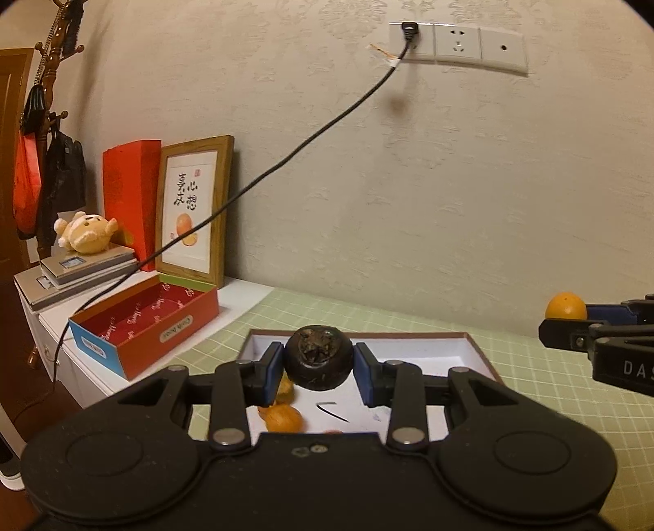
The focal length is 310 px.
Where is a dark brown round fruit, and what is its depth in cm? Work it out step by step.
Location: (316, 353)
Opposite edges: (318, 325), (318, 390)
Apparent size = 390 - 325 = 65 px
Actual size ≈ 3.2 cm
Depth = focal length · actual size / apparent size = 310 · 3.2 / 65 = 15.3 cm
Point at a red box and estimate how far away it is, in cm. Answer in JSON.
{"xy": [130, 166], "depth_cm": 67.7}
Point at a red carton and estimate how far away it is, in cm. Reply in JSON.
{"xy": [135, 340], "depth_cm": 36.0}
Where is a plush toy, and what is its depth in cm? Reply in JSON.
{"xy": [87, 235], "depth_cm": 64.9}
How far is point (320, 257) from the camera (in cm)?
63.9
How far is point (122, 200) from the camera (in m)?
0.725
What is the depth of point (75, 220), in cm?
66.8
